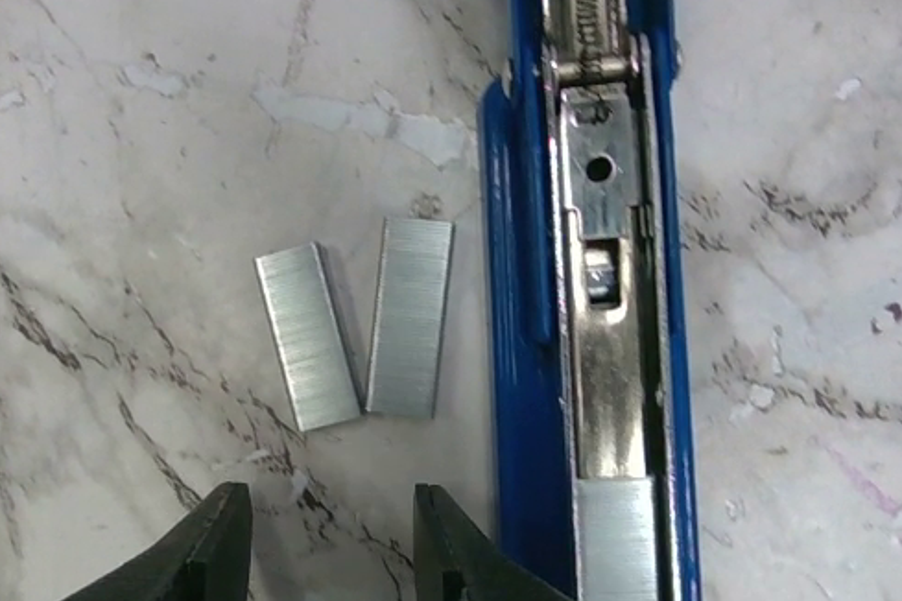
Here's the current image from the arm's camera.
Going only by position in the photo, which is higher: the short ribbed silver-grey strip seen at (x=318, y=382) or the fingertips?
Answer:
In the photo, the short ribbed silver-grey strip seen at (x=318, y=382) appears higher than the fingertips.
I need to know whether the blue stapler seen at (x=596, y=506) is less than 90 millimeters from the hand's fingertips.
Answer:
yes
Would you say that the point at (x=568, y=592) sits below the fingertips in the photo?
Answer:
Yes.
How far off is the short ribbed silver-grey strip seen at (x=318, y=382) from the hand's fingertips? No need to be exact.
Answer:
Close to 2 centimeters.
